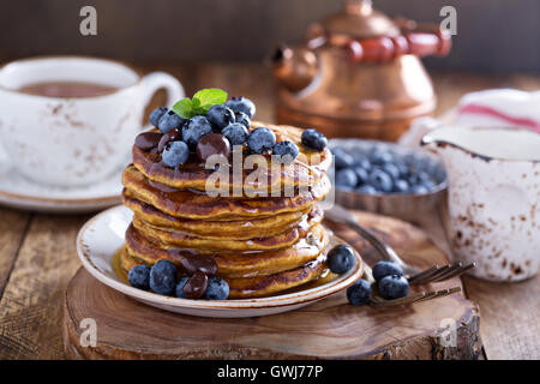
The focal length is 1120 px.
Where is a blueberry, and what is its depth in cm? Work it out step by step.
Location: (163, 277)
Edge pixels: (163, 261), (163, 294)
Apparent span = 294 − 261 = 33 px
Real span ≈ 1.7 cm
Depth = focal length × real span ÷ apparent span = 1120 × 1.7 ÷ 33 = 57.7 cm
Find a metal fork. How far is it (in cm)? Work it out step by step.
Location: (393, 256)
Edge pixels: (324, 211), (448, 279)
Apparent span = √((448 − 324)² + (279 − 211)²) = 141 px
Real span ≈ 8.1 cm
Depth = focal length × real span ÷ apparent span = 1120 × 8.1 ÷ 141 = 64.3 cm
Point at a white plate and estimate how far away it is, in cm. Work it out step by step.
Location: (111, 241)
Edge pixels: (77, 249), (346, 287)
Apparent span = √((346 − 77)² + (287 − 249)²) = 272 px
Real span ≈ 14.6 cm
Depth = focal length × real span ÷ apparent span = 1120 × 14.6 ÷ 272 = 60.1 cm
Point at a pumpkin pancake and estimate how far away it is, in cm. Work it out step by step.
Location: (216, 204)
Edge pixels: (125, 195), (319, 199)
Apparent span = √((319 − 125)² + (199 − 195)²) = 194 px
Real span ≈ 9.9 cm
Depth = focal length × real span ÷ apparent span = 1120 × 9.9 ÷ 194 = 57.2 cm
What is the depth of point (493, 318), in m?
0.644
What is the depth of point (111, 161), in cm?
76.5
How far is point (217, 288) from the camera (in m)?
0.571
